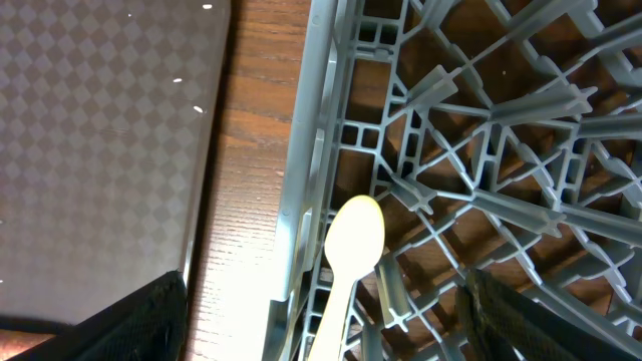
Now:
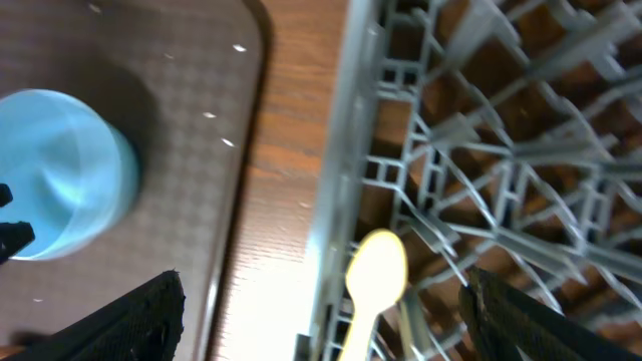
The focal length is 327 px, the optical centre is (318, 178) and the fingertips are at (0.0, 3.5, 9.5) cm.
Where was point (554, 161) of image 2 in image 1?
[533, 122]
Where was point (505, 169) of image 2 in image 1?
[484, 132]
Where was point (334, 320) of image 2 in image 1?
[313, 289]
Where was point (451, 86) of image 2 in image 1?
[431, 45]
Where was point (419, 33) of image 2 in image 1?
out of view
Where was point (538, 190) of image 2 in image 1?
[516, 151]
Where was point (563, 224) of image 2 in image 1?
[539, 185]
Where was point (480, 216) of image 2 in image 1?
[459, 179]
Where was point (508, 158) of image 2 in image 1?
[487, 120]
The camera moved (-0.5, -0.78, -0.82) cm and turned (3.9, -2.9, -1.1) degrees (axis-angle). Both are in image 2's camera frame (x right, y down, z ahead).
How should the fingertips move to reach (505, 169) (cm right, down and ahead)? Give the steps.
Match in image 1: (484, 132)
Lens distortion: small, but the point shifts too little to triangulate reliably
Depth by eye ≈ 20.6 cm
Right of the camera = (x - centre x) · depth / focal length = (505 - 318) · 20.6 / 327 = 11.8 cm
Down from the camera = (y - centre y) · depth / focal length = (169 - 178) · 20.6 / 327 = -0.6 cm
From the fingertips = (right, down, depth) - fingertips = (11.8, -0.6, 20.6) - (0.0, 3.5, 9.5) = (11.8, -4.1, 11.1) cm
Is that point where the fingertips would close? no
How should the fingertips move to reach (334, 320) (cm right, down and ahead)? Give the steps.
Match in image 1: (313, 289)
Lens distortion: small
With the camera's turn undone = (313, 289) rotated by (-3.9, 2.9, 1.1) degrees = (327, 315)
Disparity in x = 327 - 334 = -7 px, too small to triangulate
Depth by eye ≈ 22.8 cm
Right of the camera = (x - centre x) · depth / focal length = (334 - 318) · 22.8 / 327 = 1.1 cm
Down from the camera = (y - centre y) · depth / focal length = (320 - 178) · 22.8 / 327 = 9.9 cm
From the fingertips = (right, down, depth) - fingertips = (1.1, 9.9, 22.8) - (0.0, 3.5, 9.5) = (1.1, 6.4, 13.3) cm
Is that point where the fingertips would close? no
